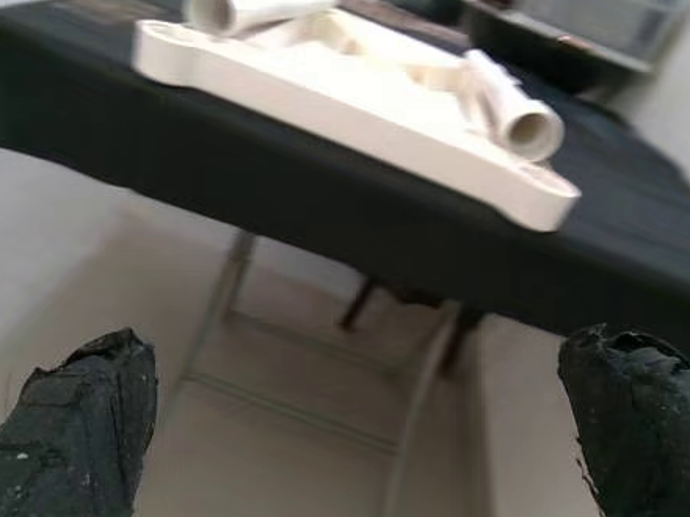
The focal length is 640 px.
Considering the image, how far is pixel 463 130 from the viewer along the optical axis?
0.56m

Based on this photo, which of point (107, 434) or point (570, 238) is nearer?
point (107, 434)

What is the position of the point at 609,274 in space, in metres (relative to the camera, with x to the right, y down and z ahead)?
(0.218, 0.014, 0.539)

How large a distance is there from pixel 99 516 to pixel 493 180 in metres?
0.48

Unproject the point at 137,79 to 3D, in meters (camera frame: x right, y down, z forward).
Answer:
(-0.170, -0.146, 0.516)

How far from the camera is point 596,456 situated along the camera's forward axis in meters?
0.09

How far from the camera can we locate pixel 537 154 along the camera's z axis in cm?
56.3

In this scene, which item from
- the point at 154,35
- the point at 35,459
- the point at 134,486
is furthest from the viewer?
the point at 154,35

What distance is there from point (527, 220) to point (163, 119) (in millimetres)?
307

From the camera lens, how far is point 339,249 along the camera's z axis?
547mm

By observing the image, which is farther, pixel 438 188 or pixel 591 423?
pixel 438 188

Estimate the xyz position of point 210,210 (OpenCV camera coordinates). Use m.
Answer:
(-0.115, -0.041, 0.543)

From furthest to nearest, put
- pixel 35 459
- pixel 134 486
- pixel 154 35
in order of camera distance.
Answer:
pixel 154 35
pixel 134 486
pixel 35 459

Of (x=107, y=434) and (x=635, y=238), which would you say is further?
(x=635, y=238)

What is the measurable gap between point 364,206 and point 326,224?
1.41 inches

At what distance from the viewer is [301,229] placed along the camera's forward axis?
0.54m

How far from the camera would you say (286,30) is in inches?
28.37

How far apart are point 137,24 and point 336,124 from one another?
0.27m

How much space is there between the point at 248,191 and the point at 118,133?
4.74 inches

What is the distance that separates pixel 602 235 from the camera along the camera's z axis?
0.57 m

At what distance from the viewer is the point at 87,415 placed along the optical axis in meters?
0.07

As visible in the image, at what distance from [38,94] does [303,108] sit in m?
0.23

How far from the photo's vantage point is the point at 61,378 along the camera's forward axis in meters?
0.08
